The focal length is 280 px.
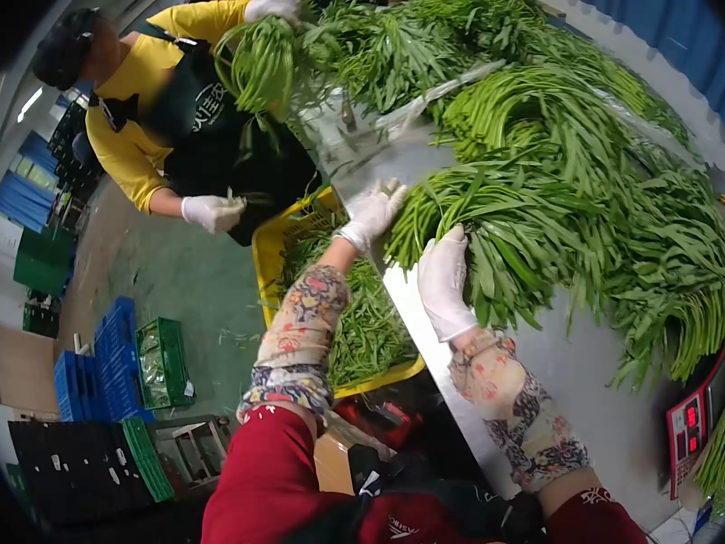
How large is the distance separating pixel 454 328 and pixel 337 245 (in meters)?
0.20

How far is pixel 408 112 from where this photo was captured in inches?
21.03

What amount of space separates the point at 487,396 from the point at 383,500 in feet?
0.53

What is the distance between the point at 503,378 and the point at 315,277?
0.25m

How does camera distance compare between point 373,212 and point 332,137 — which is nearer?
point 373,212

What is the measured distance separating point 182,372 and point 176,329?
0.30m

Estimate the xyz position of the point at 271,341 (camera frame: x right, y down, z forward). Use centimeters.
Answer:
(-10.0, 7.6, 28.7)

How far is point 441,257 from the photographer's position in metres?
0.33

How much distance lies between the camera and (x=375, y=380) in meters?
0.66

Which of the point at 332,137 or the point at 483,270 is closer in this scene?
the point at 483,270

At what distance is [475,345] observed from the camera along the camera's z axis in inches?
10.94

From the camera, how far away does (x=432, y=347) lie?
43.9cm

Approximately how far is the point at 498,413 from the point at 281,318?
270 mm

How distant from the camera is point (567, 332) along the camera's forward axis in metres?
0.37

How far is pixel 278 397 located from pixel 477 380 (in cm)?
21.5

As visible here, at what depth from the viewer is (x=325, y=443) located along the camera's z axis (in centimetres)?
54.1

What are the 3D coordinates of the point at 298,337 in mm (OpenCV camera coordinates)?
(-71, 72, 296)

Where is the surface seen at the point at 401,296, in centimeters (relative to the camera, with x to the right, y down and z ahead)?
(6.7, 4.3, 47.7)

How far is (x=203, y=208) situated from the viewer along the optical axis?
46.4cm

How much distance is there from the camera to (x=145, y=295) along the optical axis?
1727 mm
